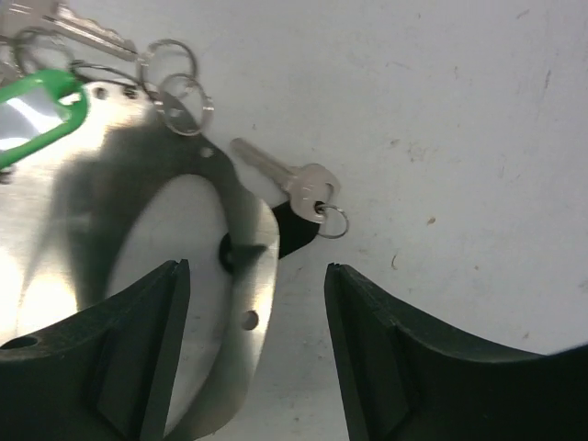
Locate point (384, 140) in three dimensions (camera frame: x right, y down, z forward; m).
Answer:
(0.042, -0.037, 0.190)

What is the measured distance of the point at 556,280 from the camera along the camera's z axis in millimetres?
251

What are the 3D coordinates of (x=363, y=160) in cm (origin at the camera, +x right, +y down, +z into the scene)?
(3.2, -2.8, 18.7)

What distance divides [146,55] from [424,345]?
13.6 cm

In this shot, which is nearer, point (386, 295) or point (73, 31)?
point (386, 295)

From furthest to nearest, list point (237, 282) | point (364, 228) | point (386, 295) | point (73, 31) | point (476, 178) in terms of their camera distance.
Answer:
point (476, 178)
point (364, 228)
point (237, 282)
point (73, 31)
point (386, 295)

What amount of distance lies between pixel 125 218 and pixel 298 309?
8.7 centimetres

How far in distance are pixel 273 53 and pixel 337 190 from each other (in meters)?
0.07

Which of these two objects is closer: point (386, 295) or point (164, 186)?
point (386, 295)

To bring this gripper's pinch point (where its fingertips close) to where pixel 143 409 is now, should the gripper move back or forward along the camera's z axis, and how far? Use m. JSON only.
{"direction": "back", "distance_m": 0.054}

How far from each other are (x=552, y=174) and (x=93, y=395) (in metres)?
0.25

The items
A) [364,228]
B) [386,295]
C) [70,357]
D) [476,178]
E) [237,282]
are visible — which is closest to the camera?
[70,357]

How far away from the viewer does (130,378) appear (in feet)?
0.28

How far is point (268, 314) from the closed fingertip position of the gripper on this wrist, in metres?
0.04

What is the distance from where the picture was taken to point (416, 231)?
0.20m

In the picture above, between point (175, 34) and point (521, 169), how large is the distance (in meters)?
0.19

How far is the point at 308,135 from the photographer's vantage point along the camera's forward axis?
0.572ft

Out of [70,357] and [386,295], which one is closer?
[70,357]

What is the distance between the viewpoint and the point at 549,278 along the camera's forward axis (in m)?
0.25

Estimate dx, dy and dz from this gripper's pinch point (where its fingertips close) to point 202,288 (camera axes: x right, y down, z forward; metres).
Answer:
(-0.024, 0.011, 0.018)

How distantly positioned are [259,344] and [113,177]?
0.316 ft

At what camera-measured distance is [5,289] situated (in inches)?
5.44

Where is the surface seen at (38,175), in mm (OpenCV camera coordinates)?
(-92, -16, 136)

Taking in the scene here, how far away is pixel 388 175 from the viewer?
193mm

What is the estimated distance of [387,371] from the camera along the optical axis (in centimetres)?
8.3

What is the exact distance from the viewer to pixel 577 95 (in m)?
0.23

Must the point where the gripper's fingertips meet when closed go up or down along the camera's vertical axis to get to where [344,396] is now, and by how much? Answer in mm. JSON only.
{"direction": "down", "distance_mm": 35}
